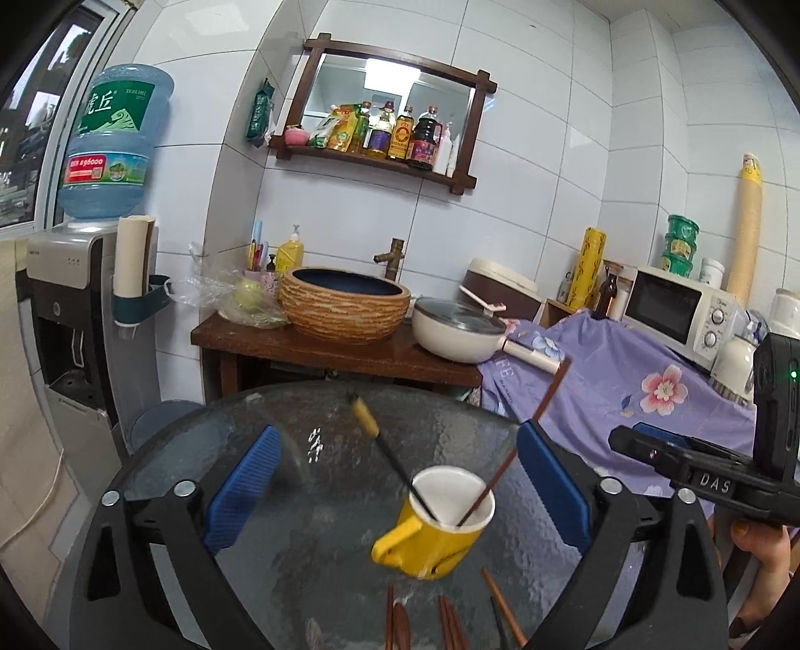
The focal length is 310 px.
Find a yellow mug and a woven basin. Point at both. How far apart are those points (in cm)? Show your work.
Yellow mug: pixel (426, 549), depth ≈ 23.4 cm
Woven basin: pixel (337, 305), depth ≈ 73.5 cm
Difference in the image plane ≈ 32.4 cm
Depth difference = 73.5 − 23.4 = 50.1 cm
Distance = √(difference in the image plane² + depth difference²) = √(32.4² + 50.1²) = 59.7 cm
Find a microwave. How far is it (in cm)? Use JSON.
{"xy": [654, 310], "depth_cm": 81.2}
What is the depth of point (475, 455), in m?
0.489
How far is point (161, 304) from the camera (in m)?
0.580
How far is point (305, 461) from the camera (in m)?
0.395
